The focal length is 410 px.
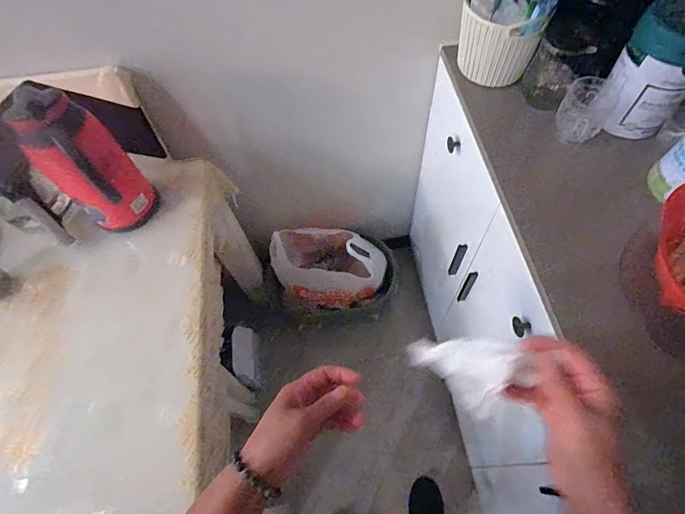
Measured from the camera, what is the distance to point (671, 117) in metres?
0.654

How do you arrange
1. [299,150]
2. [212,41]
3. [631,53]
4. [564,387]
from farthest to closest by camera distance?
1. [299,150]
2. [212,41]
3. [631,53]
4. [564,387]

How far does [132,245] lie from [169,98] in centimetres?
35.2

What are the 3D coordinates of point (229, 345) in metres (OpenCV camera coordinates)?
(-0.362, 0.285, 1.348)

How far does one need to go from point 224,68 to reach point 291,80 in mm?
214

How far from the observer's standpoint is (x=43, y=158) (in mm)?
742

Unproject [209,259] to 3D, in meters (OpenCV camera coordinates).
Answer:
(-0.280, 0.005, 0.877)

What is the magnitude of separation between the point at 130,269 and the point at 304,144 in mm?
687

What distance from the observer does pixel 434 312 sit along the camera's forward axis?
133.6 centimetres

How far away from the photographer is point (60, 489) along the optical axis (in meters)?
0.668

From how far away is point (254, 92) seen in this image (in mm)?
1125

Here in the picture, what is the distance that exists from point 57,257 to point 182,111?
0.428m

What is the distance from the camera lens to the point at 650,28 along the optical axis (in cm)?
58.0

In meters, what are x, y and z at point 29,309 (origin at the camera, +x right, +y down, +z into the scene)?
(-0.610, 0.101, 0.836)

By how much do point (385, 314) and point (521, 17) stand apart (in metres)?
1.044

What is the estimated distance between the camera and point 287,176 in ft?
4.482

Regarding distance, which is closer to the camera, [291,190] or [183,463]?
[183,463]

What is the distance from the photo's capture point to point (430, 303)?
4.552 ft

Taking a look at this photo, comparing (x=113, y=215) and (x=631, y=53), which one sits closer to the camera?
(x=631, y=53)

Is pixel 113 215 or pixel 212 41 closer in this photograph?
pixel 113 215

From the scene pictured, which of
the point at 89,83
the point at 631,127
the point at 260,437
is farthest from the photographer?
the point at 89,83

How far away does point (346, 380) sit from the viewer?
1.520 ft

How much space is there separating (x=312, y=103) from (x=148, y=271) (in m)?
0.712
